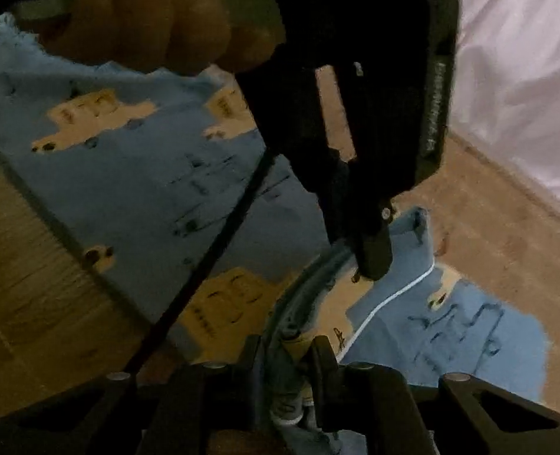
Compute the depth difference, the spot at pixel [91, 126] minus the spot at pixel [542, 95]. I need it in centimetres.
Approx. -15.3 centimetres

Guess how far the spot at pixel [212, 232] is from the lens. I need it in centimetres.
Approx. 23.6 centimetres

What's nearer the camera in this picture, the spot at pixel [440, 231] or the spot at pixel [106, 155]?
The spot at pixel [106, 155]

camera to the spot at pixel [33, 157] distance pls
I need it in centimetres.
Approx. 22.6 centimetres

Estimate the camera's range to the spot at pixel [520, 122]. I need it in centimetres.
Approx. 45.3 centimetres

